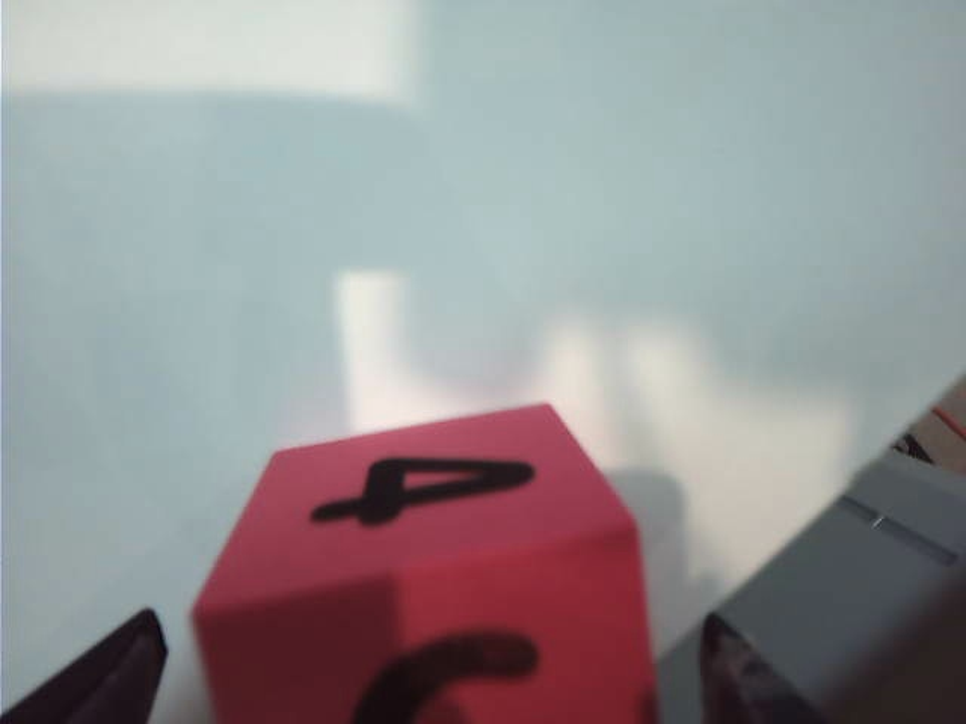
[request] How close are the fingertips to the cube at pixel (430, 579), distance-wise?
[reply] 0.022 m
